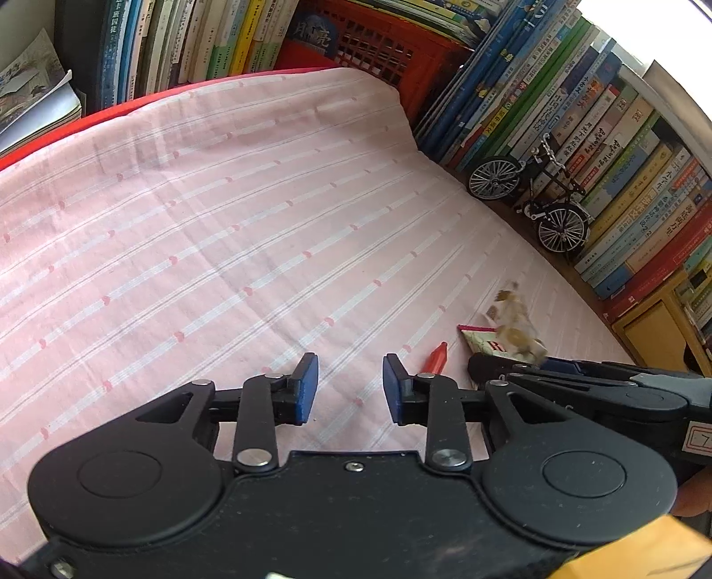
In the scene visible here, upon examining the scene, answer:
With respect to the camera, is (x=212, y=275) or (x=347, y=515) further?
(x=212, y=275)

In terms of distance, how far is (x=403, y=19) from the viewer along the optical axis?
276 millimetres

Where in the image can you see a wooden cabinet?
(654, 329)

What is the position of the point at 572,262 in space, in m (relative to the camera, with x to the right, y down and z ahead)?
(0.295, -0.025, 0.379)

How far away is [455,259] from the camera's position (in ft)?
0.891

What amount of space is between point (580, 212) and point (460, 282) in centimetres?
21.0

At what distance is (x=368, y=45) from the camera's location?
0.329 m

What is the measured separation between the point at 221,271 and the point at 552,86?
0.374 metres

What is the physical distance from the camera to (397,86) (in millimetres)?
339

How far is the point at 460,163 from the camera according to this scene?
37.4cm

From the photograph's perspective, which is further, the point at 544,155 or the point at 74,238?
the point at 544,155

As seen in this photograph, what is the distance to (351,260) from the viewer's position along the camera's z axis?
0.229 m

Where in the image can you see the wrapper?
[511, 321]

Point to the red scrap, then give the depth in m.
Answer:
[436, 358], 0.199 m

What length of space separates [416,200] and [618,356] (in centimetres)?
30.8

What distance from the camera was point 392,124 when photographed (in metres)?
0.341

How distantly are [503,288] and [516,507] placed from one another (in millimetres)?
259

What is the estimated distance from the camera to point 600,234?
1.119ft

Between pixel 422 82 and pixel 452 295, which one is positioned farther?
pixel 422 82

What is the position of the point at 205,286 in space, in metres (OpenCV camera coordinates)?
(-0.085, 0.003, 0.179)
